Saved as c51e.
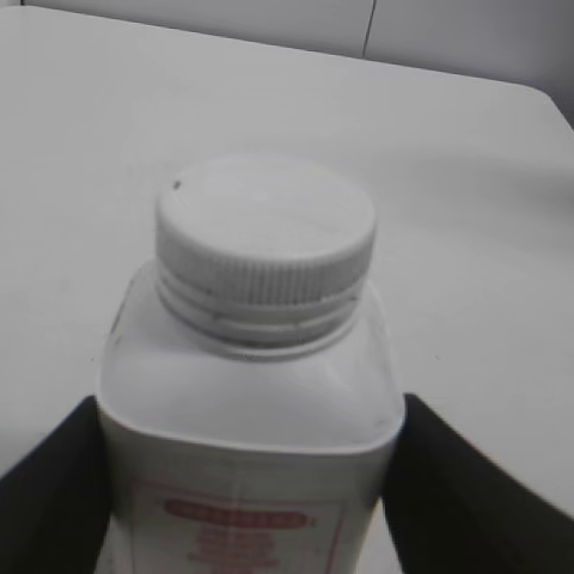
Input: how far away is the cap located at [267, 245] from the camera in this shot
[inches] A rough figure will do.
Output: 4
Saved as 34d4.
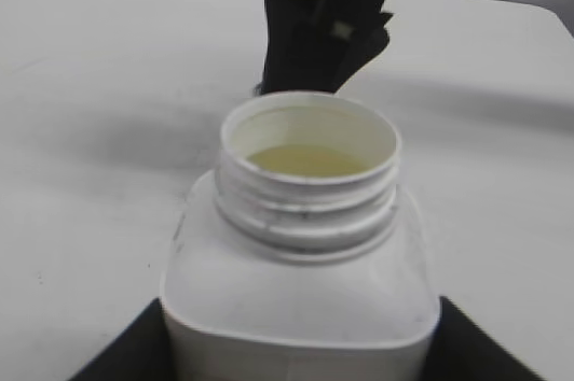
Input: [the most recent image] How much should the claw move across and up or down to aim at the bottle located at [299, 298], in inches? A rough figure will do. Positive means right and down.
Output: 0, -1
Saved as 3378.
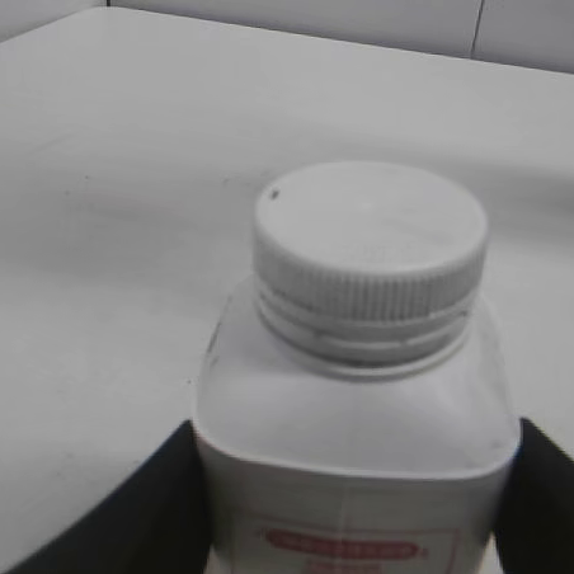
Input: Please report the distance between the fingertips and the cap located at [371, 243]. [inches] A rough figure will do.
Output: 2
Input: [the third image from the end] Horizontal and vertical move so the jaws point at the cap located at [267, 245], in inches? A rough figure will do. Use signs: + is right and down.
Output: 0, -2
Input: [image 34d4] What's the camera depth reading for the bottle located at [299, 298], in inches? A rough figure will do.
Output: 4
